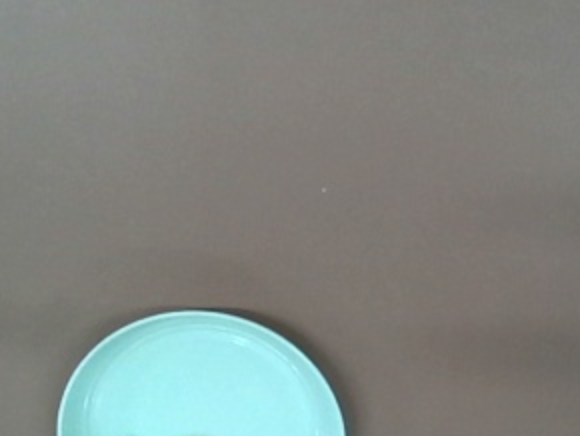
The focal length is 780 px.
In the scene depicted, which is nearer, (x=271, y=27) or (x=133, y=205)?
(x=271, y=27)

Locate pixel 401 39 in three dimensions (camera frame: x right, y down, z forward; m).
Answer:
(0.068, -0.108, 0.479)

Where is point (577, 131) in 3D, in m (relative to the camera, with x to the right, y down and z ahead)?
(0.180, -0.054, 0.481)

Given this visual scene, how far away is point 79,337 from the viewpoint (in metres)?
0.541

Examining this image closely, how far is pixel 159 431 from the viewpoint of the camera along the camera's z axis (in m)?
0.546

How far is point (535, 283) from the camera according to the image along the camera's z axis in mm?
505

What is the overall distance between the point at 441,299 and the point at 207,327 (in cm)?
15.9

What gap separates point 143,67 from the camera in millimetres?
497

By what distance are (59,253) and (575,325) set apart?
35.1 centimetres

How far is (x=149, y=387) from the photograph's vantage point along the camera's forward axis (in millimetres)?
539

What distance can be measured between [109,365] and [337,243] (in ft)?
0.580

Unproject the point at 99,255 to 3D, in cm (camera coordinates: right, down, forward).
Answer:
(-12.7, 2.6, 52.7)

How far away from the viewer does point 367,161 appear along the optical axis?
49.7 centimetres

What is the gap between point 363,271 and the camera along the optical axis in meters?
0.513

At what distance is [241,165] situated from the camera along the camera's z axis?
50.5cm

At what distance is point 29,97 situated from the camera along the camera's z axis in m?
0.507

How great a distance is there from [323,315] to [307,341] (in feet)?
0.072

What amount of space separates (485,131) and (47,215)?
290 mm

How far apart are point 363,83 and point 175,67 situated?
4.60 inches

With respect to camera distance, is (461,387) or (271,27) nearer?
(271,27)
